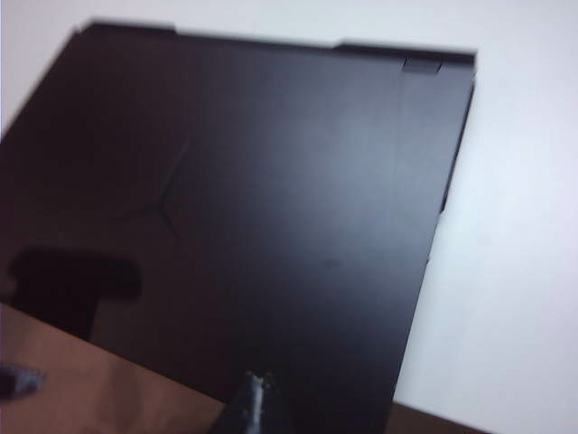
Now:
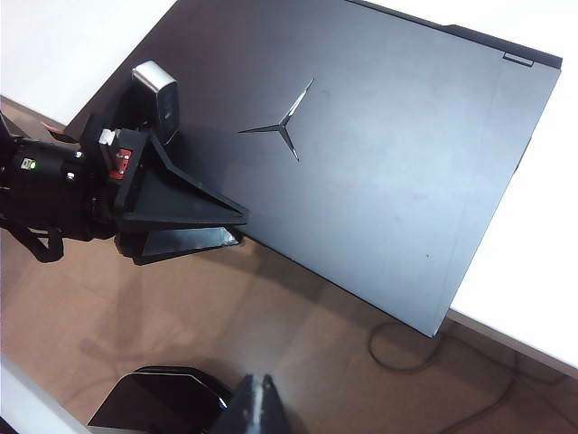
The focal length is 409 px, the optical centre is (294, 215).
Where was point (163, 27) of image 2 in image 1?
[22, 113]
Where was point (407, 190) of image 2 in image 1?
[314, 257]
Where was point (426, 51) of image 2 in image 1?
[315, 79]
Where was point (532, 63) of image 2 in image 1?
[440, 65]
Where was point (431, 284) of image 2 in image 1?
[359, 384]
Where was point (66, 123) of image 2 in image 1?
out of view
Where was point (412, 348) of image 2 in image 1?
hidden
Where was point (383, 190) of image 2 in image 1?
[285, 263]
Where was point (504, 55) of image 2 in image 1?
[404, 64]
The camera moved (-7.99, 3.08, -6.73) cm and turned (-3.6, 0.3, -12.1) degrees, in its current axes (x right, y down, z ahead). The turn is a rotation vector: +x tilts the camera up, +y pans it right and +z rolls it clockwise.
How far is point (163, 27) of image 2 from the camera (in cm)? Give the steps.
In image 1: (22, 113)
Lens distortion: small
Without the rotation = (22, 113) rotated by (3.6, -0.3, 12.1) degrees = (44, 28)
Disparity in x = 44 - 163 = -119 px
Pixels from centre = 44 - 294 = -250 px
Depth = (focal length * move right - pixels from centre * move ahead) / disparity = (409 * (-7.99) - (-250) * (-6.73)) / (-119) = (-3267.91 - 1682.5) / (-119) = -4950.41 / (-119) = 41.6 cm
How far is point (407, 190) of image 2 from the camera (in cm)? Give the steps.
In image 1: (314, 257)
Lens distortion: small
Without the rotation = (314, 257) rotated by (3.6, -0.3, 12.1) degrees = (305, 234)
Disparity in x = 305 - 407 = -102 px
Pixels from centre = 305 - 294 = 11 px
Depth = (focal length * move right - pixels from centre * move ahead) / disparity = (409 * (-7.99) - 11 * (-6.73)) / (-102) = (-3267.91 - (-74.03)) / (-102) = -3193.88 / (-102) = 31.3 cm
